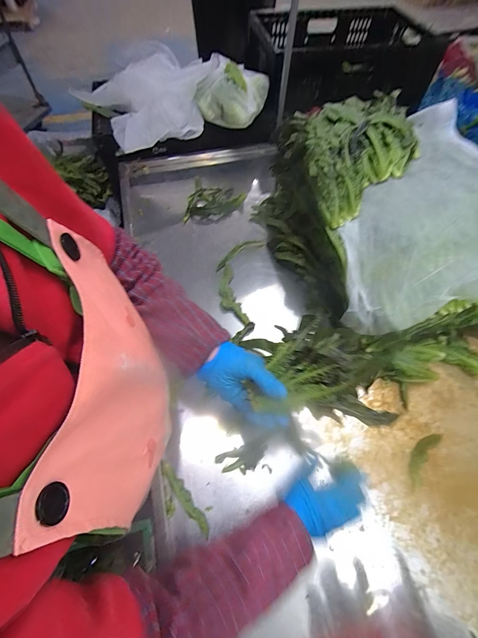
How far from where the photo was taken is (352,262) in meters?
0.53

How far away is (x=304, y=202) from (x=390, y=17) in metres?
1.16

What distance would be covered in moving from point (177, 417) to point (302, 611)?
0.35m

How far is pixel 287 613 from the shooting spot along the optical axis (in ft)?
1.39

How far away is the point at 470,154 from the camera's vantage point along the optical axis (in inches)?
23.69

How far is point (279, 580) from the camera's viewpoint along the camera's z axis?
1.163 feet

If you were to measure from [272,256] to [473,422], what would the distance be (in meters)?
0.57

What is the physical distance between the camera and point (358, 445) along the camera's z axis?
0.53m

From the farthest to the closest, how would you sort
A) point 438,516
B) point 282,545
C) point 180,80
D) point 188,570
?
point 180,80, point 438,516, point 282,545, point 188,570

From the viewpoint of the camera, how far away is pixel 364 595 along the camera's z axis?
42.5 cm

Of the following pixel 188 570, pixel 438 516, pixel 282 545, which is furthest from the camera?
pixel 438 516

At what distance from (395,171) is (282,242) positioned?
27.4cm

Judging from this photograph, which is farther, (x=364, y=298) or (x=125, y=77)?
(x=125, y=77)

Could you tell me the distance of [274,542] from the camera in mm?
369

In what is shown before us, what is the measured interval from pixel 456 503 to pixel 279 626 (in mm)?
352

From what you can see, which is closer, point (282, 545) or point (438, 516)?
point (282, 545)

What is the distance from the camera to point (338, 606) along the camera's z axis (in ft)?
1.38

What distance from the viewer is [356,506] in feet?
1.55

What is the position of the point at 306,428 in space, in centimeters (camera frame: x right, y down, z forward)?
(13.0, 20.8, 53.5)

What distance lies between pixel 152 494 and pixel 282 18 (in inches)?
64.63

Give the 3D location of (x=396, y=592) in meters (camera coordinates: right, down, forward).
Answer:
(0.241, 0.419, 0.430)

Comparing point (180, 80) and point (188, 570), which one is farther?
point (180, 80)

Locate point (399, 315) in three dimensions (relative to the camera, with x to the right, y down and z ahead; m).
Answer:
(0.288, -0.006, 0.503)
